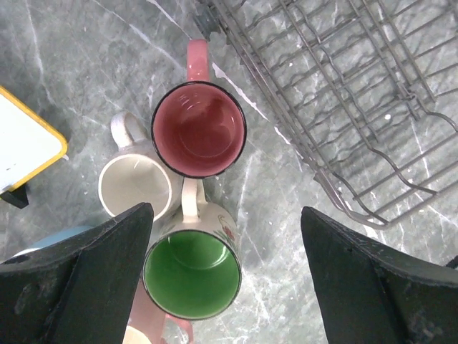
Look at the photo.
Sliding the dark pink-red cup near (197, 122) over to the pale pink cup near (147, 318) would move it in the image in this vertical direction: down.
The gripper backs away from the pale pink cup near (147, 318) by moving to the right.
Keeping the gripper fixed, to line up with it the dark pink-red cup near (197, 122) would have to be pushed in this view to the right.
